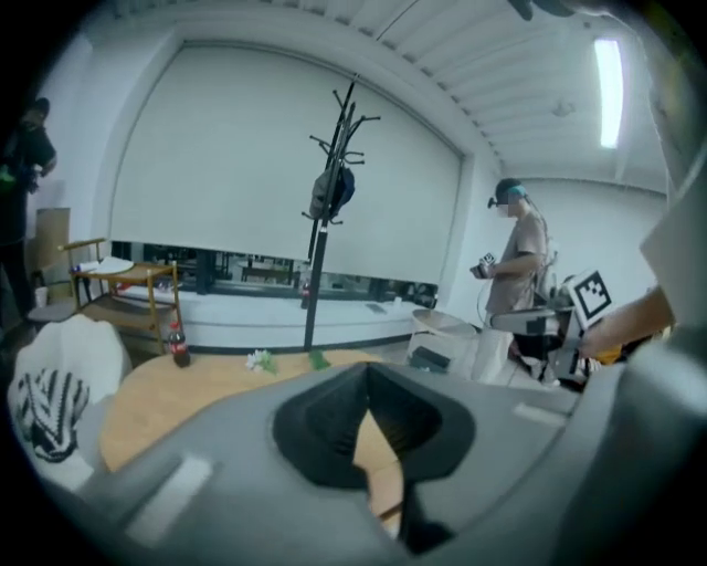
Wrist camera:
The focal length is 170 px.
Need depth of pixel [458, 311] from the camera. Roughly is fine. Answer in a sentence.
It's 223 centimeters away.

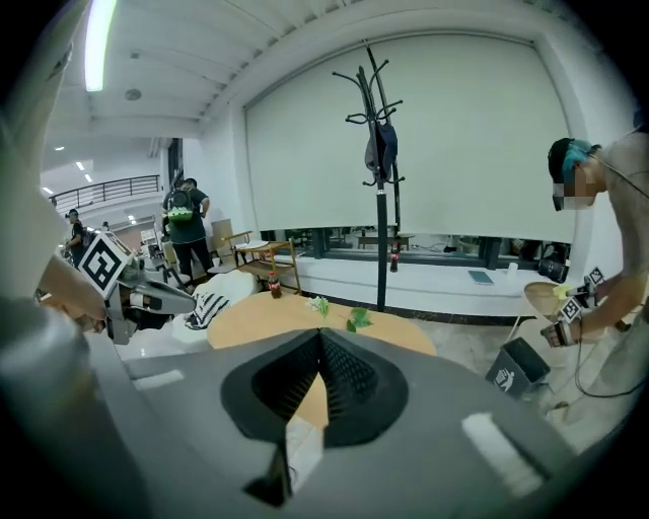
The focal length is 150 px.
Need depth of pixel [423, 203] from the camera. Roughly is fine. Answer in a sentence.
It's 101 centimeters away.

